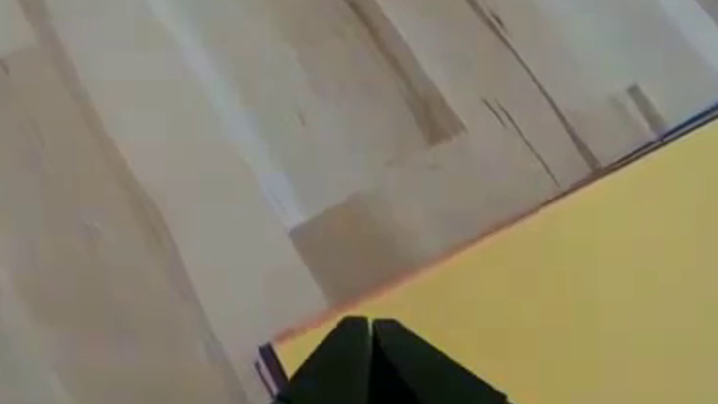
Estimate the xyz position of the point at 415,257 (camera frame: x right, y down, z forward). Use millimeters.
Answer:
(20, 21, 234)

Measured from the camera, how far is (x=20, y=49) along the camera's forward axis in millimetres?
229

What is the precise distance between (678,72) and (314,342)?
0.215 meters

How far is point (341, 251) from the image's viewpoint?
0.227 metres

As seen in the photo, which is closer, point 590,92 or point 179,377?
point 179,377

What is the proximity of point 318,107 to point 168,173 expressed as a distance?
0.064 metres

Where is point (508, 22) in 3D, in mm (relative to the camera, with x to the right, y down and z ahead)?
(66, -80, 291)

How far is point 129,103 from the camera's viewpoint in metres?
0.230

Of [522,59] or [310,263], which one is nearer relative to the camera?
[310,263]

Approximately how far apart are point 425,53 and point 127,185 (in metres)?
0.134

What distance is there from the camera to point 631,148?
0.278 metres

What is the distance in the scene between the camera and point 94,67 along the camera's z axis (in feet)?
0.765

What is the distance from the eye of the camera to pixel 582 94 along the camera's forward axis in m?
0.284

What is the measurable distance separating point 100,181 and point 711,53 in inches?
11.08

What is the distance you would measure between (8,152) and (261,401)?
0.403ft

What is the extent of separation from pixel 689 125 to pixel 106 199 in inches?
9.83

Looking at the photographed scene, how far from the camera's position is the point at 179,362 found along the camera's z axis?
198 millimetres

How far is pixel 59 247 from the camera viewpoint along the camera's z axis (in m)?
0.204

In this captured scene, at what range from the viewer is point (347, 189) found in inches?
9.37

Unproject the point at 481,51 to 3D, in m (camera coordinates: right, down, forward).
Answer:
(0.052, -0.064, 0.280)
